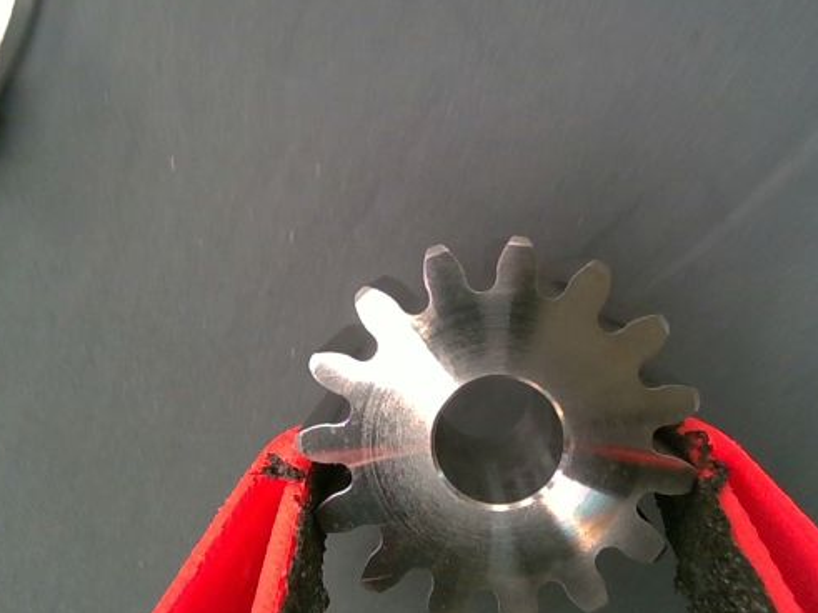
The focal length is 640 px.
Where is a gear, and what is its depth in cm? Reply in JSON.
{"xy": [510, 332], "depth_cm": 7.6}
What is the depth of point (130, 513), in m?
0.157
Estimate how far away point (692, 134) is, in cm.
14.4
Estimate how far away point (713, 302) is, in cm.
14.8
